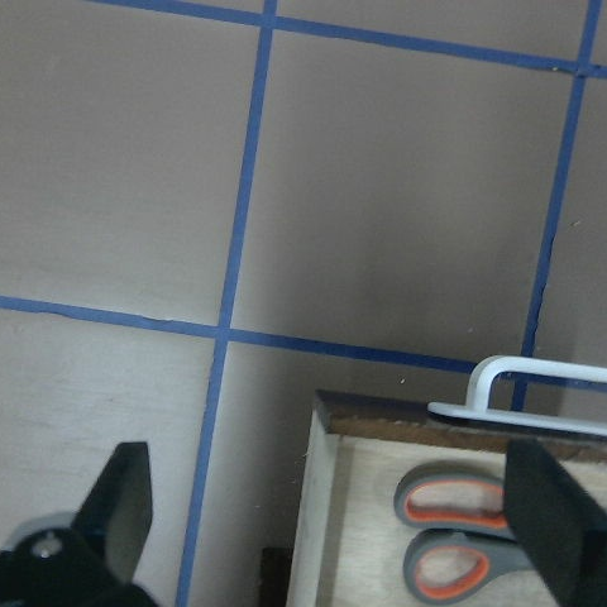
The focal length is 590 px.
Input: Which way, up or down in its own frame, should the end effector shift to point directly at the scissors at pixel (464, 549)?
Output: In the end effector's frame, pointing straight at the scissors at pixel (464, 549) requires the gripper to move down.
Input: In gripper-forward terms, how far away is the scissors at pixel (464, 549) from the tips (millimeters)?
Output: Looks like 165 mm.
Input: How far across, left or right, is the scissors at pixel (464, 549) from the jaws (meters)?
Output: 0.091 m right to line up with the scissors at pixel (464, 549).
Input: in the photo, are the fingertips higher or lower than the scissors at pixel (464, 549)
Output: The fingertips are higher in the photo.
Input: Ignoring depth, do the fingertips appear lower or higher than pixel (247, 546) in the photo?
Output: In the photo, the fingertips appear higher than pixel (247, 546).
